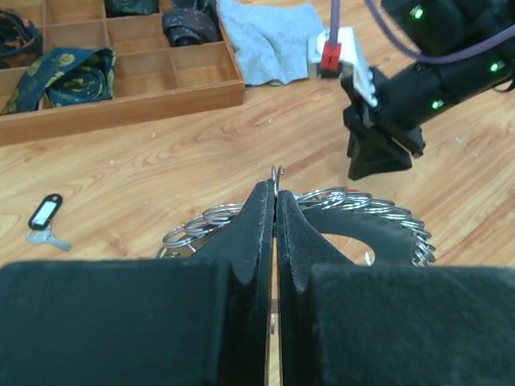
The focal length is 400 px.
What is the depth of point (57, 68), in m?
0.497
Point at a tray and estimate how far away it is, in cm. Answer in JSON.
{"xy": [164, 82], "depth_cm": 59.1}
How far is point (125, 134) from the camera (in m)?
0.534
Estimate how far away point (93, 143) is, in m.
0.519
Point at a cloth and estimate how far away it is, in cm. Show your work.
Position in the image: (74, 75)
Opposite edges: (18, 83), (114, 69)
Size in pixels = sqrt((114 - 18)^2 + (83 - 69)^2) = 97 px
Real size: about 12.8 cm
Depth = focal length * real size / size in pixels = 400 * 12.8 / 97 = 52.8 cm
